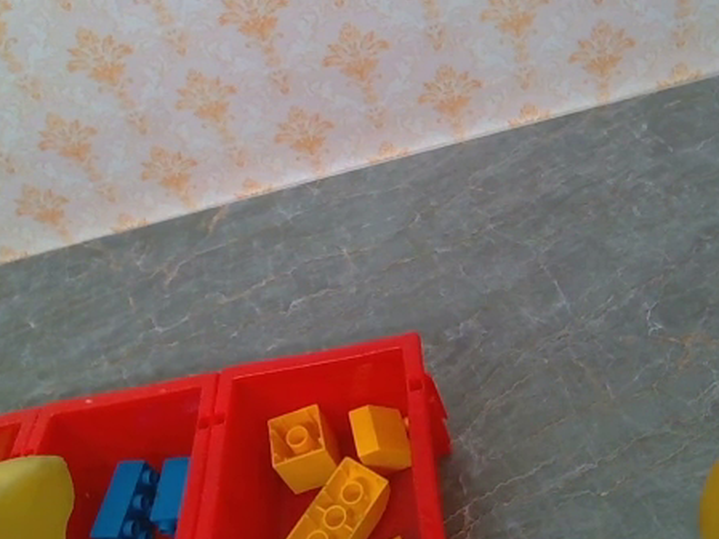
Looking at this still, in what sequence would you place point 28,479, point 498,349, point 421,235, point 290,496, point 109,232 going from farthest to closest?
point 109,232
point 421,235
point 498,349
point 290,496
point 28,479

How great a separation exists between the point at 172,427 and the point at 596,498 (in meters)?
0.253

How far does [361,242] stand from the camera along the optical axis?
529mm

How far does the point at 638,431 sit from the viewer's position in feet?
1.164

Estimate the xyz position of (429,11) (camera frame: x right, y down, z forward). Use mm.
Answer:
(60, -219, 523)

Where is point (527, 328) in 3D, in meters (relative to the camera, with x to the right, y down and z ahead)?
(0.115, 0.040, 0.423)

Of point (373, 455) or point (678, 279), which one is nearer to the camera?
point (373, 455)

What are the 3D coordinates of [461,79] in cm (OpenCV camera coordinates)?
(9.4, -17.5, 56.7)

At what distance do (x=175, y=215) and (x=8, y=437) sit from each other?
297mm

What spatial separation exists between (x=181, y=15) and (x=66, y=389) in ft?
1.052

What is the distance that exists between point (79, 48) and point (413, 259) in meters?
0.338

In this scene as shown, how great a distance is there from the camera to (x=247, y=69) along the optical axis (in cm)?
55.5

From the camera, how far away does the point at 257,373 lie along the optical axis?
1.188 feet

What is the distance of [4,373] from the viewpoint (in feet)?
1.808

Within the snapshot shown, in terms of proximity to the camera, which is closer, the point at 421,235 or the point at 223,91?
the point at 421,235

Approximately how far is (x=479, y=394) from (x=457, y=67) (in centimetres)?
30.7

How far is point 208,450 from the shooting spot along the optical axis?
1.121 feet

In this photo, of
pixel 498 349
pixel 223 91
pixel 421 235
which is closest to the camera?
pixel 498 349

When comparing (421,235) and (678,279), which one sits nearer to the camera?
(678,279)

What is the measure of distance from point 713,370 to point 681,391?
0.95 inches

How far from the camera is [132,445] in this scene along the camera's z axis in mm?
403

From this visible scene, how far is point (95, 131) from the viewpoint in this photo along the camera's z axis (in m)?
0.594

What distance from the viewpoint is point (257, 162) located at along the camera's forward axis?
0.623 metres
